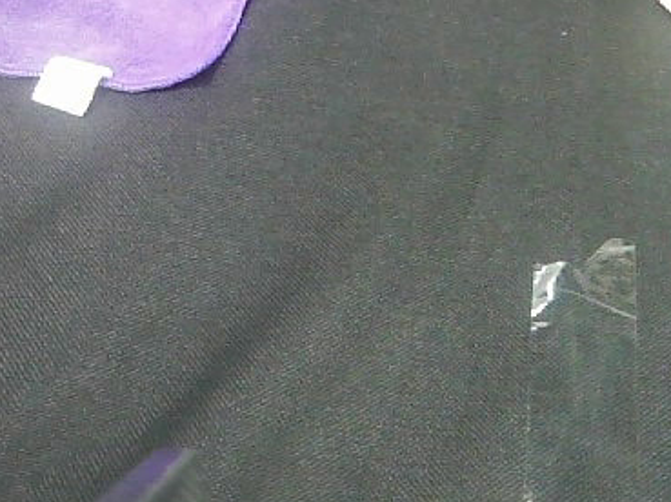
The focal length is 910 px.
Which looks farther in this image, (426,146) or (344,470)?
(426,146)

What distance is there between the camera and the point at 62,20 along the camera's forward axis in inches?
19.50

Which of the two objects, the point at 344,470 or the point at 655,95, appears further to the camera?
the point at 655,95

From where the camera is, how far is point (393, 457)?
0.345 meters

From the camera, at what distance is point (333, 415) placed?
358mm

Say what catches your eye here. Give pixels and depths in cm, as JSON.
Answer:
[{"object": "tag", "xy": [71, 86], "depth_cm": 46.8}]

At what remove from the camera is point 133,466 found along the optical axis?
0.353 metres

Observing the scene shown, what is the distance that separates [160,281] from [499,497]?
170 mm

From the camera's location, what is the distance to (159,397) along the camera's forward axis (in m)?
0.369

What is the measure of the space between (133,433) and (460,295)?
0.142m

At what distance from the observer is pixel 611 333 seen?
0.367 metres

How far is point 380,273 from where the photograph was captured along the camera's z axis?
0.393m

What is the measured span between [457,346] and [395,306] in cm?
3.2

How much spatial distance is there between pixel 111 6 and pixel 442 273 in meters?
0.239

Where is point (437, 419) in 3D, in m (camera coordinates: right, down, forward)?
(0.040, 0.066, 0.353)

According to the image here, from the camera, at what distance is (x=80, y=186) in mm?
432

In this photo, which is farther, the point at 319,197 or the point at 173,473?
the point at 319,197

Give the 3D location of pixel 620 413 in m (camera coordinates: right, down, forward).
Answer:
(0.112, 0.064, 0.347)
